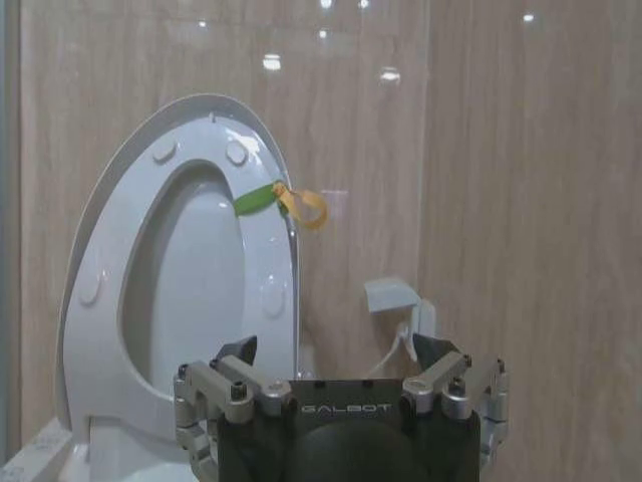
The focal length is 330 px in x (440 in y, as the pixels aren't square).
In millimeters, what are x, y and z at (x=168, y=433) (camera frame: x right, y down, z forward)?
(-248, 224, 504)

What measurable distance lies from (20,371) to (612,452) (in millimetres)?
1187

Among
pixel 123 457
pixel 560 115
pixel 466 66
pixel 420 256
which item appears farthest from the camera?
pixel 420 256

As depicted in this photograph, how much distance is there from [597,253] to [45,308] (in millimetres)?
1136

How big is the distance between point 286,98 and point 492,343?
65.2cm

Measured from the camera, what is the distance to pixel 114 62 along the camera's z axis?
0.84 m

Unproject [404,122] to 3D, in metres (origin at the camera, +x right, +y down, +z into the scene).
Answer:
(0.216, -0.248, 0.870)

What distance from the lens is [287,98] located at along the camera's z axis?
0.86 m

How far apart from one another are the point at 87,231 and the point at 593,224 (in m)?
0.69

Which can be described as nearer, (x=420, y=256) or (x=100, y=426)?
(x=100, y=426)

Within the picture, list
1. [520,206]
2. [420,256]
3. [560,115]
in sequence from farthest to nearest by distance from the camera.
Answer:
[420,256] → [520,206] → [560,115]

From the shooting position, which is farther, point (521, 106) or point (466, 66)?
point (466, 66)

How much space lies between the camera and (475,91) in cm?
58.8

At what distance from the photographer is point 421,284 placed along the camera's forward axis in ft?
2.75

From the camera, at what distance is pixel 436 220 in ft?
2.47

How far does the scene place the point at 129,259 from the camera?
52.7cm

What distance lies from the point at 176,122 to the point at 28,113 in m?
0.56

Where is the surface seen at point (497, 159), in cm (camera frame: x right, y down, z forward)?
(27.4, -10.2, 51.0)

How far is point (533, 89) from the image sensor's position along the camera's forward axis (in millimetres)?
428

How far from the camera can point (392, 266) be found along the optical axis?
0.87 meters

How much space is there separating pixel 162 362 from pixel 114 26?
0.69 meters

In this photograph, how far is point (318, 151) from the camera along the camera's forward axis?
0.86 meters
